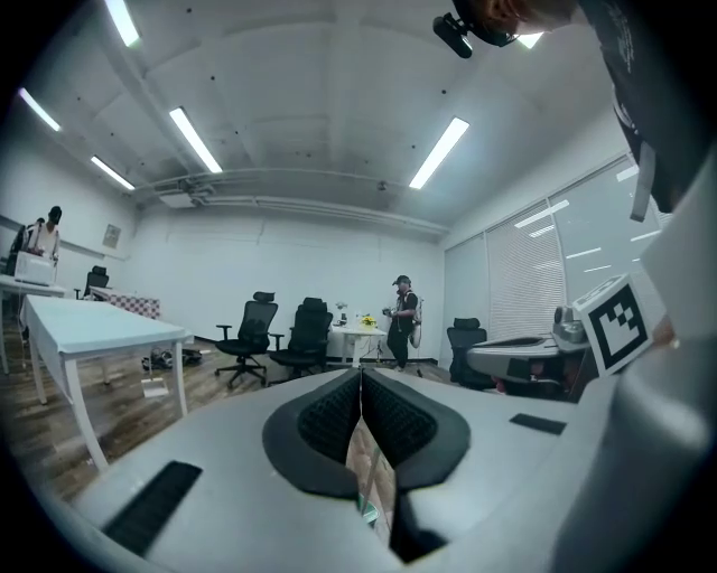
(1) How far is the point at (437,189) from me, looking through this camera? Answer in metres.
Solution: 2.879 m.
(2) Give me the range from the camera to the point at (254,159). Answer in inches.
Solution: 95.8 in.
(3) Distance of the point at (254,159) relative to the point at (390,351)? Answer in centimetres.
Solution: 454.2 cm.
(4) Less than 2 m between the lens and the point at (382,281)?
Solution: No.
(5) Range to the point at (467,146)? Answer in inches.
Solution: 75.4 in.
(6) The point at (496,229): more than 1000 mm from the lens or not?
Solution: Yes.
